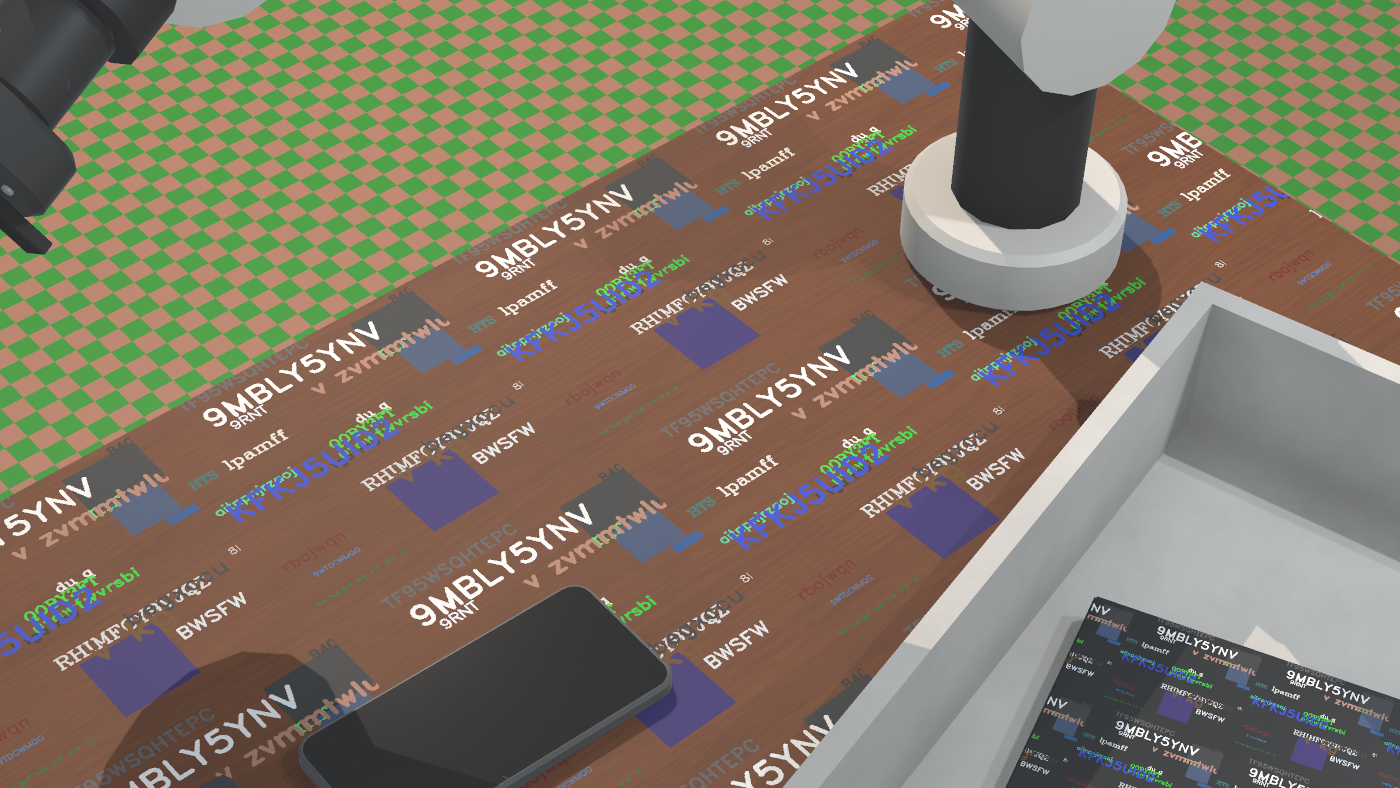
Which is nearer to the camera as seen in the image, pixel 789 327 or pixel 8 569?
pixel 8 569

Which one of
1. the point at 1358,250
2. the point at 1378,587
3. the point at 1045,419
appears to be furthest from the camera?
the point at 1358,250

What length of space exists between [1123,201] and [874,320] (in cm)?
13.4

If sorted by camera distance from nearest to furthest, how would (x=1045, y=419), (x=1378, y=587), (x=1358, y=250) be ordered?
(x=1378, y=587) → (x=1045, y=419) → (x=1358, y=250)

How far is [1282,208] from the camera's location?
1.259 m

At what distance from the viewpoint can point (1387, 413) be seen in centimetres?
107.3

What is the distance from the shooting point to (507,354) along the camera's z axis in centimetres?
117.5

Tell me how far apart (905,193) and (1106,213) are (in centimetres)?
9.6

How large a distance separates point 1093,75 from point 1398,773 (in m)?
0.332

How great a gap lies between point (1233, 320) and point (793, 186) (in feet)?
0.861

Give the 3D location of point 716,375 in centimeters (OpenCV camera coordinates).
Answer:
(0.8, -0.9, 116.7)

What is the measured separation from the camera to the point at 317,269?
7.006 ft

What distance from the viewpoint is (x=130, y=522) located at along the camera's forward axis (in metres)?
1.096

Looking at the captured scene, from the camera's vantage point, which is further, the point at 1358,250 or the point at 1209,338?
the point at 1358,250

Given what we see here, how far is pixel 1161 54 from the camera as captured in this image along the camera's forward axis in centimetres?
236.9

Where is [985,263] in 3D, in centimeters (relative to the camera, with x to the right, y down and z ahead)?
(13.3, -6.1, 118.0)

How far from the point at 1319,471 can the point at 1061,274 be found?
154 millimetres

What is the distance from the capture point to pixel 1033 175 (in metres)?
1.168

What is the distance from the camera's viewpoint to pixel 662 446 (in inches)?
44.63

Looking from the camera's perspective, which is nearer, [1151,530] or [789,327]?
[1151,530]

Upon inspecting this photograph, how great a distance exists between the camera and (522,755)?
0.998 metres

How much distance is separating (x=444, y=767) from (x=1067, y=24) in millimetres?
412

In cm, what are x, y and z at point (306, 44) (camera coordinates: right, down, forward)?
(-36.8, -32.7, 236.3)
